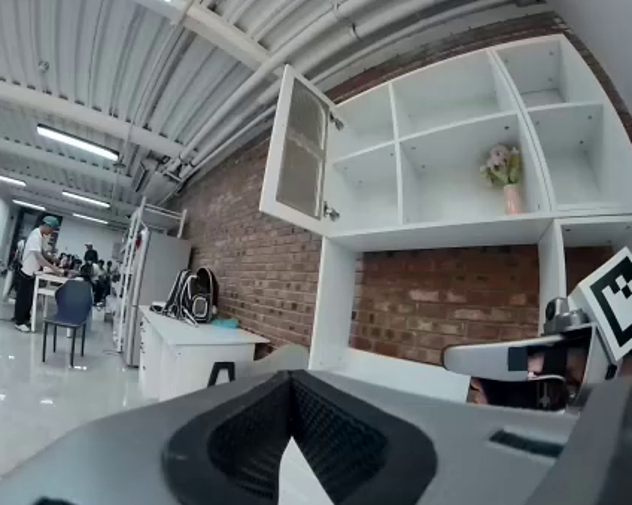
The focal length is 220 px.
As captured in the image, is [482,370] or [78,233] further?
[78,233]

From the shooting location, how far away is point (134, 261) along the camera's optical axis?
2072 mm

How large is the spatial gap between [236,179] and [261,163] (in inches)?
16.39

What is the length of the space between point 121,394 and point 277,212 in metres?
1.97

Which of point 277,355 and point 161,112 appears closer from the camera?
point 277,355

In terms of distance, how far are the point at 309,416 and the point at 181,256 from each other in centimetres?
268.2

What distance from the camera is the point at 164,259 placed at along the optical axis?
7.005 ft

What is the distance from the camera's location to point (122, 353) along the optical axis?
192.5 cm

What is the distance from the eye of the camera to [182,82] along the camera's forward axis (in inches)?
68.08

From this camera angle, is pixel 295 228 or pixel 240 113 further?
pixel 240 113

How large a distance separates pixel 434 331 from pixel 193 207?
307.6 cm

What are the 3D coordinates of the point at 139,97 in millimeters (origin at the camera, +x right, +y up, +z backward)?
(-1916, 1783, -1785)

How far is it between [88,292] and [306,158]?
267.9 centimetres

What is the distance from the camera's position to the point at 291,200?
718 millimetres

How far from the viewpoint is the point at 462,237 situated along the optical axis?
2.185 feet

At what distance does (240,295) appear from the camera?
5.434 feet

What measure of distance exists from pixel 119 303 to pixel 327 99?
3.41m

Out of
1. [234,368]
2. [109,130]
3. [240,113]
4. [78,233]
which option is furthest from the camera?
[78,233]

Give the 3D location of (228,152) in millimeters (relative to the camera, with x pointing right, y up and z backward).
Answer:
(-994, 1182, -2390)

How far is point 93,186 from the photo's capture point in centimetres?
334.8

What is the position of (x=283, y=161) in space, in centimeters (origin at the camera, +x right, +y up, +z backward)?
(-10.0, 29.9, -70.5)

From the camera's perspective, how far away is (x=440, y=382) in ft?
2.26

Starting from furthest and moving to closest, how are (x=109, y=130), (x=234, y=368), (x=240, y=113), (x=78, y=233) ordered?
(x=78, y=233) → (x=109, y=130) → (x=240, y=113) → (x=234, y=368)
